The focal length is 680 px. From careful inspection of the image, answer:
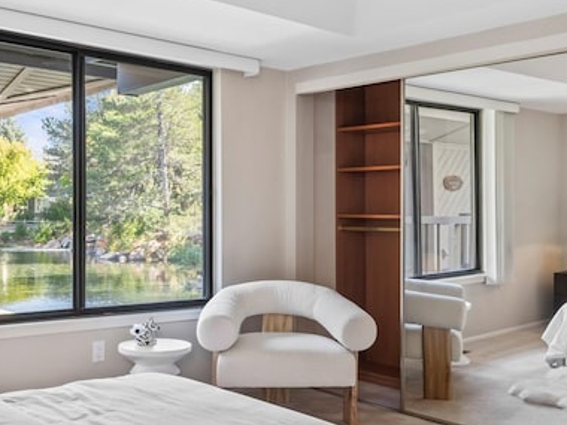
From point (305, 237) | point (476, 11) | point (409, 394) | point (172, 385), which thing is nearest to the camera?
point (172, 385)

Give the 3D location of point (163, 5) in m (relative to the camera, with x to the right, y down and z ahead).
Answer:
(-0.60, -1.03, 3.39)

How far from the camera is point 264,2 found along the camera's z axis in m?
3.43

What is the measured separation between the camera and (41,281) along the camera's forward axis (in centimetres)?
387

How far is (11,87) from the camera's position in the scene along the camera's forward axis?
3.75 meters

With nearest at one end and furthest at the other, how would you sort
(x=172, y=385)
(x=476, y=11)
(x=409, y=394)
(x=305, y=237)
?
(x=172, y=385) → (x=476, y=11) → (x=409, y=394) → (x=305, y=237)

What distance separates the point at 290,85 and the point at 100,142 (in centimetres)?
151

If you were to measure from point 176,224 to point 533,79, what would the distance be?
2.34 meters

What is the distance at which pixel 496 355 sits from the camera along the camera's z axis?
3.78 metres

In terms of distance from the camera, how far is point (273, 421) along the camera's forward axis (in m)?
2.07

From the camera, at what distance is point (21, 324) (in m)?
3.67

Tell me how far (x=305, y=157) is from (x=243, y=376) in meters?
1.90

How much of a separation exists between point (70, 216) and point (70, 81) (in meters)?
0.79

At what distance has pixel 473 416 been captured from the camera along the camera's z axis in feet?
12.7

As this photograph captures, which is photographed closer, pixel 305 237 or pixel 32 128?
pixel 32 128

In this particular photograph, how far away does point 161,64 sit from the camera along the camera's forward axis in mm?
4360

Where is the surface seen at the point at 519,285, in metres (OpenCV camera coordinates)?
(1.30, 0.40, 3.73)

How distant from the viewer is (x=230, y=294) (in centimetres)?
411

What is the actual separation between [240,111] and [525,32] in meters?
1.92

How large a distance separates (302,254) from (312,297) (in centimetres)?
79

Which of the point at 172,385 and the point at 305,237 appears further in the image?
the point at 305,237

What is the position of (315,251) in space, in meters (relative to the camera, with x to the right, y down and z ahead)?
(0.24, 0.29, 5.07)

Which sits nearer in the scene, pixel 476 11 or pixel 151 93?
pixel 476 11
